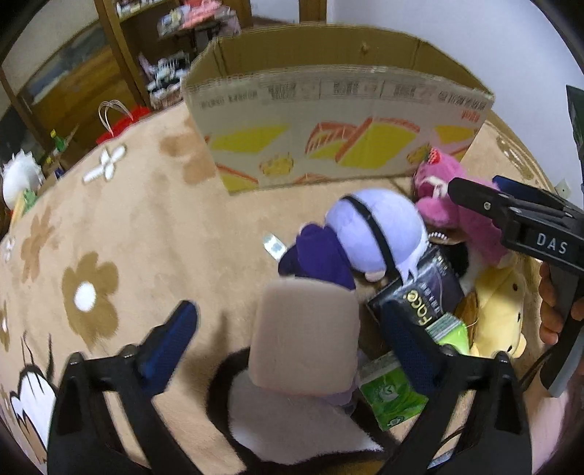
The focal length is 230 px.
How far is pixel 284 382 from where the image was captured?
0.247ft

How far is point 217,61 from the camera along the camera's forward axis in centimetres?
16.6

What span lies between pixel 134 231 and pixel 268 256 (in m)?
0.144

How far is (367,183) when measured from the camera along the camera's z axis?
7.75 inches

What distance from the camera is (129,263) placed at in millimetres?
177

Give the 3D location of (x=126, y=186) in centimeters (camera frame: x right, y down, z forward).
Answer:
(-20.2, -6.5, 22.1)

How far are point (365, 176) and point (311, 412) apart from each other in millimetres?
200

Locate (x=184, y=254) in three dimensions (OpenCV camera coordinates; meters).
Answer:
(-0.090, 0.014, 0.178)

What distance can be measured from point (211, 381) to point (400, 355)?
0.131 metres

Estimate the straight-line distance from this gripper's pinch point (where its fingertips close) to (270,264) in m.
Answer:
0.046

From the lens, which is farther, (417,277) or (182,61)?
(182,61)

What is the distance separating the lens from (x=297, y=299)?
8.8 cm

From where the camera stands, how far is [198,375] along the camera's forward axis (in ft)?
0.448

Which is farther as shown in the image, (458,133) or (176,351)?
(458,133)

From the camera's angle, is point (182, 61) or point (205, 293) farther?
point (182, 61)

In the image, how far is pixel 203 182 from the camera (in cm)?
20.9

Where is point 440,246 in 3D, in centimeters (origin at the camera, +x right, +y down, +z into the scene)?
(11.2, 0.6, 14.1)

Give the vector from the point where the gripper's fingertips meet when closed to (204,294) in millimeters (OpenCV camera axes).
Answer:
(-66, 9, 33)

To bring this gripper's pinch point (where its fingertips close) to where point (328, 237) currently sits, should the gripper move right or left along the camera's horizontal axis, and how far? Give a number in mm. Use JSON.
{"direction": "right", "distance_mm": 25}

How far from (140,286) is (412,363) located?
20.7 centimetres

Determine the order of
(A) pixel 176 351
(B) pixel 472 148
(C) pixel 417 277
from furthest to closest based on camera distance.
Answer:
(B) pixel 472 148 → (C) pixel 417 277 → (A) pixel 176 351

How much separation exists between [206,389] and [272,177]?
0.585 feet

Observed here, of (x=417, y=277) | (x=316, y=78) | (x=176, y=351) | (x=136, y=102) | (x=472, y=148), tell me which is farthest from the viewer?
(x=136, y=102)

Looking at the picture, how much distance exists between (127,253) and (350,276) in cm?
20.3

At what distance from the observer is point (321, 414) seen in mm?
123

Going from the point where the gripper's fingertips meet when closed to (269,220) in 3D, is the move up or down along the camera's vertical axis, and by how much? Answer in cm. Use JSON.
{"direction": "up", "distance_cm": 5.0}

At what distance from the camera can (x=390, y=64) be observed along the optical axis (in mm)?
195
